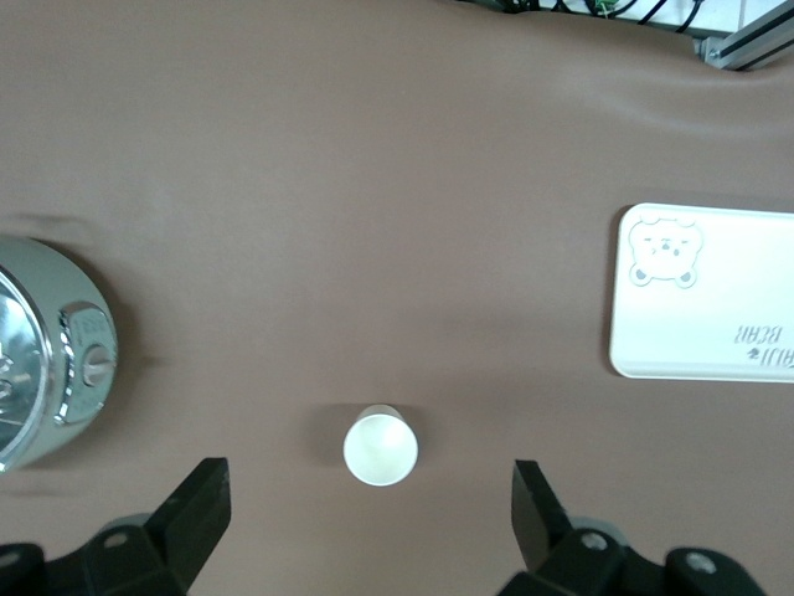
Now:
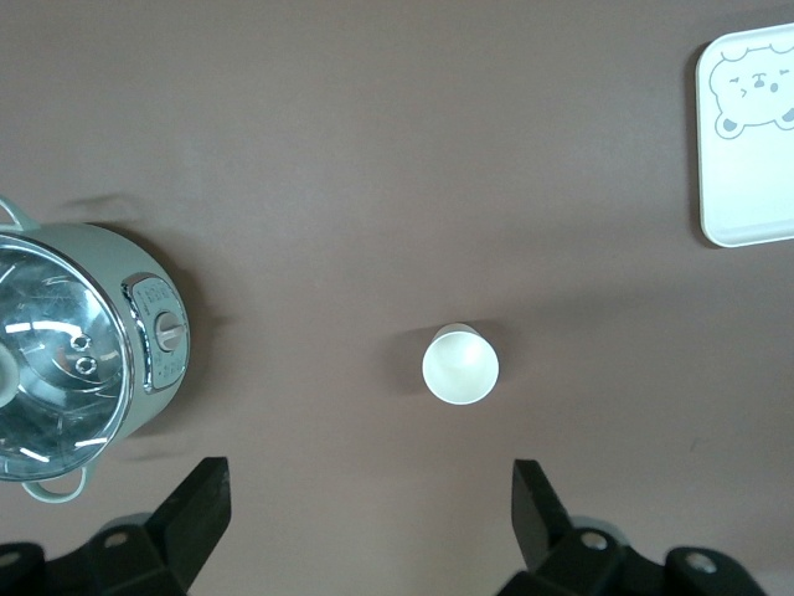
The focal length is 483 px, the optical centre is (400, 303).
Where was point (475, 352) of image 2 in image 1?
[397, 436]
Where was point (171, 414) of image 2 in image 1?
[71, 449]
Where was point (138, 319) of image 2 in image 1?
[68, 348]
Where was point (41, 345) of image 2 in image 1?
out of view
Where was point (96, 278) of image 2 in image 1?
[34, 299]
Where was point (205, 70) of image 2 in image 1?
[195, 125]
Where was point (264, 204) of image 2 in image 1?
[223, 258]
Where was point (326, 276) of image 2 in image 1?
[268, 337]
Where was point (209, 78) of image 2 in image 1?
[197, 133]
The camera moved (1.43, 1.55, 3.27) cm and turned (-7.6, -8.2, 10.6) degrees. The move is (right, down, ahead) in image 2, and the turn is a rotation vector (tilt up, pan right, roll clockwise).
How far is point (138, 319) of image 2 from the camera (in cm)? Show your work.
Same point in image 1: (68, 348)
Lens distortion: small
Without the rotation = (68, 348) rotated by (7.6, 8.2, -10.6) degrees = (170, 332)
Parallax in x = 170 - 138 = 32 px
Pixels from centre = 170 - 400 = -230 px
Depth = (focal length * move right - pixels from centre * move ahead) / parallax = (483 * 1.43 - (-230) * 3.27) / 32 = (690.69 - (-752.1)) / 32 = 1442.79 / 32 = 45.1 cm
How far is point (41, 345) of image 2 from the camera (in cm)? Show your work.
Same point in image 1: out of view, so can't triangulate
Estimated depth: about 50.4 cm
